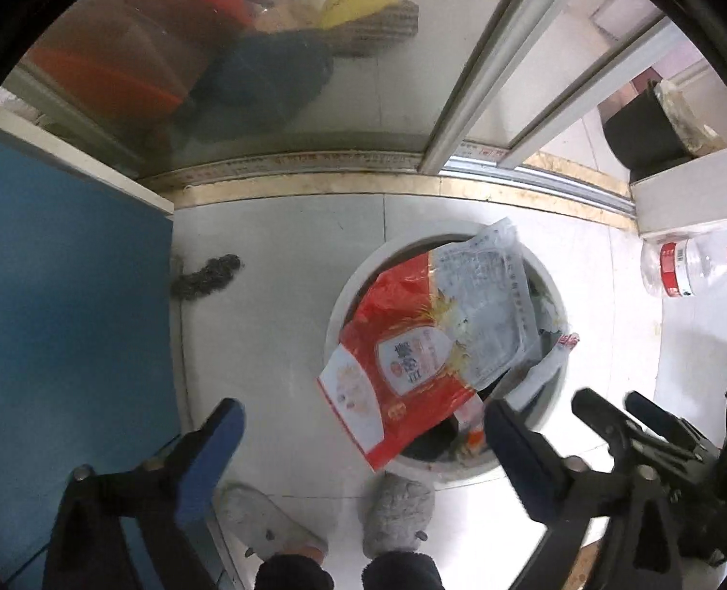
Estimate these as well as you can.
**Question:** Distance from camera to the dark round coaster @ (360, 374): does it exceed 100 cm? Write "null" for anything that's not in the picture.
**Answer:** null

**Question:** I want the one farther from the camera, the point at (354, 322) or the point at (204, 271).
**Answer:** It's the point at (204, 271).

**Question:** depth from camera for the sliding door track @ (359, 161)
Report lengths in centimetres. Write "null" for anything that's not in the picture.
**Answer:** It's roughly 52.0 cm from the lens.

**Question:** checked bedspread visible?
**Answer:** no

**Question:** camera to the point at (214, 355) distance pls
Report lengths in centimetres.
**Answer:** About 50.2 cm.

